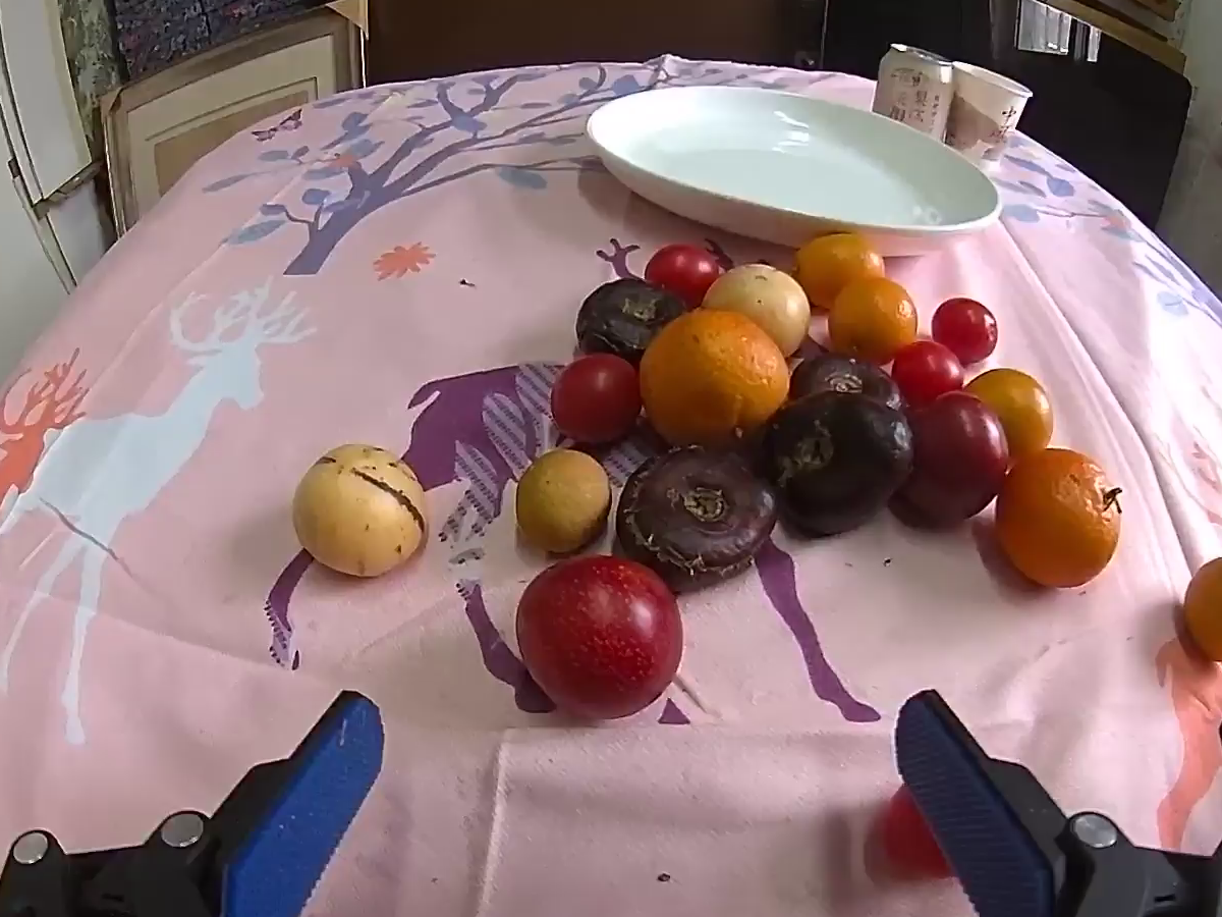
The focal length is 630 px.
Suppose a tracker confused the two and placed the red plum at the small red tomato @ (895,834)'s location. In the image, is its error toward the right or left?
Right
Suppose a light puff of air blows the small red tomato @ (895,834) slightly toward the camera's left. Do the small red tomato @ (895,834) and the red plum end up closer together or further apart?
Closer together
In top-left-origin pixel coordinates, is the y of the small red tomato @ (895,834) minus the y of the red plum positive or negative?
Positive
